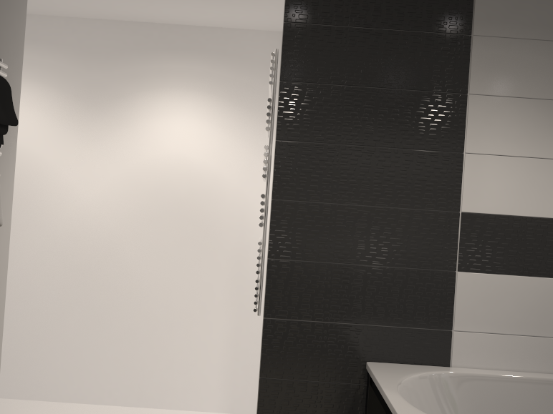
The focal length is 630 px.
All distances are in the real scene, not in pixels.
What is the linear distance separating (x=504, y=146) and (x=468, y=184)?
0.82 ft

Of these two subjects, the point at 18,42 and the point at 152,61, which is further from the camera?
the point at 152,61

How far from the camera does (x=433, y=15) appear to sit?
2990mm

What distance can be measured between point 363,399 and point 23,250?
2.46 metres

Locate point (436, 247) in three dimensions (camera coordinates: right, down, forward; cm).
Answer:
(75, 19, 299)

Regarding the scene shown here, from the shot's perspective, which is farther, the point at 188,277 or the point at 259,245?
the point at 188,277

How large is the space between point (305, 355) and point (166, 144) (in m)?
1.83

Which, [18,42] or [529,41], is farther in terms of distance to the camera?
[529,41]

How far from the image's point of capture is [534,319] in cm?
300

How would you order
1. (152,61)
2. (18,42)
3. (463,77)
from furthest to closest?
(152,61) > (463,77) > (18,42)

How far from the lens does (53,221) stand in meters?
4.17

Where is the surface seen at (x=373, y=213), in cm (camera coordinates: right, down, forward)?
(46, 3, 299)

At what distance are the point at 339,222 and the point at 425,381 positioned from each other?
806mm

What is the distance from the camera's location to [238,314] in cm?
418

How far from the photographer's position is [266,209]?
305 cm

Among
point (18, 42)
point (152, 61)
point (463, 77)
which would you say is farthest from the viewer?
point (152, 61)

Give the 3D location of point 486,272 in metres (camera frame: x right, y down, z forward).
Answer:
(0.99, 0.31, 2.99)

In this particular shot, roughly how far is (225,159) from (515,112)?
1.88 metres

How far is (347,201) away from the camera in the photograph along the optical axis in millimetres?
2989

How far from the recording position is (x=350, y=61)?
9.80 feet

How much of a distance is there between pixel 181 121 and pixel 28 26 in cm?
119

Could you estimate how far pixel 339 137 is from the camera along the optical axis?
2988mm

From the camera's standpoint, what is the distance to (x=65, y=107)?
4164 mm
